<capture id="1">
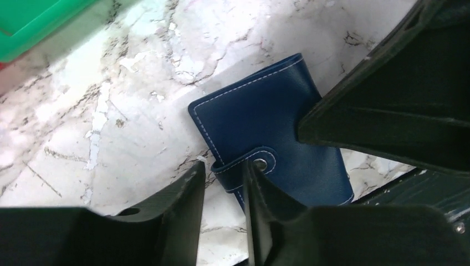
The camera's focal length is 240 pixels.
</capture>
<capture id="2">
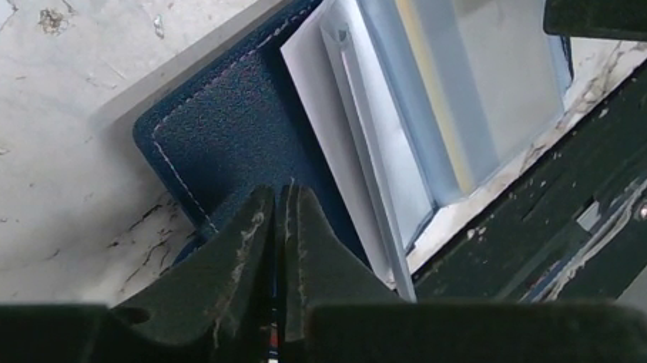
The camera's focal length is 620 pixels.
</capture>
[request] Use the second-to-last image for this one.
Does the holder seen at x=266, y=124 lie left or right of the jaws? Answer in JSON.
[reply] {"estimate": "right"}
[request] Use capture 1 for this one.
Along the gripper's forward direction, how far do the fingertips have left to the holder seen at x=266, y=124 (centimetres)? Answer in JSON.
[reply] {"estimate_cm": 1.6}
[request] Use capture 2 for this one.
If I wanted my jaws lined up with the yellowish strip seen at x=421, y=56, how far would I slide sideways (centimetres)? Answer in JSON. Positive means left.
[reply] {"left_cm": -4.1}
